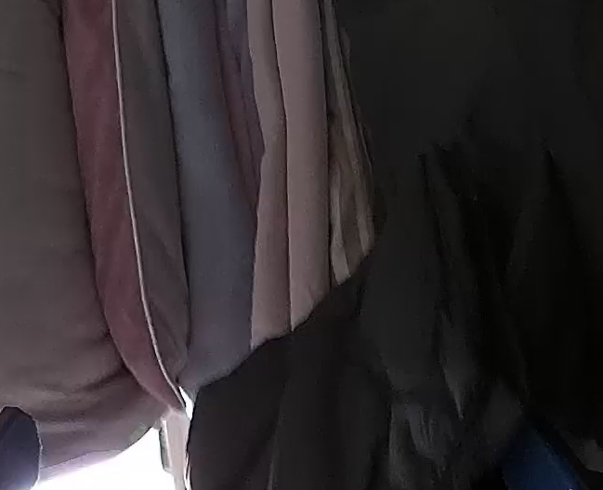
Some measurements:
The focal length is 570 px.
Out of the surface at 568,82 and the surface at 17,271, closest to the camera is the surface at 568,82.
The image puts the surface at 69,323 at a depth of 42.8 cm.
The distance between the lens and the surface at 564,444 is 9.7 cm.
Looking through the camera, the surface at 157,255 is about 45.7 cm away.
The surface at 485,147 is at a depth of 16.8 cm.
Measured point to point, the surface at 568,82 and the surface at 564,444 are 8.0 cm apart.
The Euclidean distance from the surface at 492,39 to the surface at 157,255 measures 35.3 cm.
